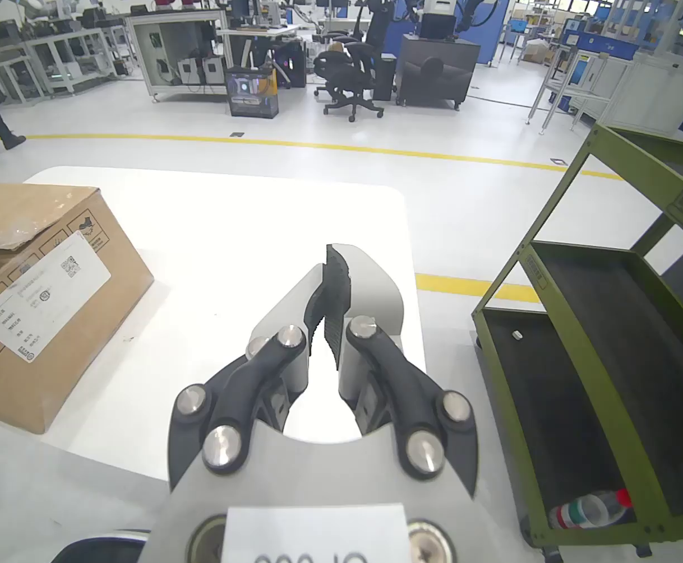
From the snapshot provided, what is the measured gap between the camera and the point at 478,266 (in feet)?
3.712

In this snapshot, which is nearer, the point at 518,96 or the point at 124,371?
the point at 124,371

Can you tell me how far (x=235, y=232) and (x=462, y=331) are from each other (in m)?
0.851

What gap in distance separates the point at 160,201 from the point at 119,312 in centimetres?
21.6

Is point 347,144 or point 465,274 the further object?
point 347,144

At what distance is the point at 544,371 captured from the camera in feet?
2.511

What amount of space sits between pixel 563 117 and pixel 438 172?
159.5cm

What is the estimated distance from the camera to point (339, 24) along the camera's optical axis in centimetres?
226.4

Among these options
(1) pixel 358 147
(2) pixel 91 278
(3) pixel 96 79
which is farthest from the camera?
(3) pixel 96 79

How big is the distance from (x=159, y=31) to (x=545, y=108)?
129.42 inches

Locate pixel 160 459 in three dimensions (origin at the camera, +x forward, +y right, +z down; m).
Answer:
(0.214, -0.150, 0.148)

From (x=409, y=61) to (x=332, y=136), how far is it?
1.008 metres

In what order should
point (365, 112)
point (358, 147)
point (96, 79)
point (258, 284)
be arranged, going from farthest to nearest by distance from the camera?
point (96, 79), point (365, 112), point (358, 147), point (258, 284)

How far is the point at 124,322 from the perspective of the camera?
0.920ft

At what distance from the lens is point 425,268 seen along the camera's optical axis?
1.115 m

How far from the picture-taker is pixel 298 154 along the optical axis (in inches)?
63.49

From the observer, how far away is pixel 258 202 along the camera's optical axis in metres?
0.401

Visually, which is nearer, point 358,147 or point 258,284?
point 258,284

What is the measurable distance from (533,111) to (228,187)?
8.525ft

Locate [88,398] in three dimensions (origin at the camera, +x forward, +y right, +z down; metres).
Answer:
(0.236, -0.240, 0.112)

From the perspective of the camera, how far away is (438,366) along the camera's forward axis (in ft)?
2.862

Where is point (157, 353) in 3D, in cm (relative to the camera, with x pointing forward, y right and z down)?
(26.5, -18.8, 7.4)

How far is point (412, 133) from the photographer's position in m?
1.807
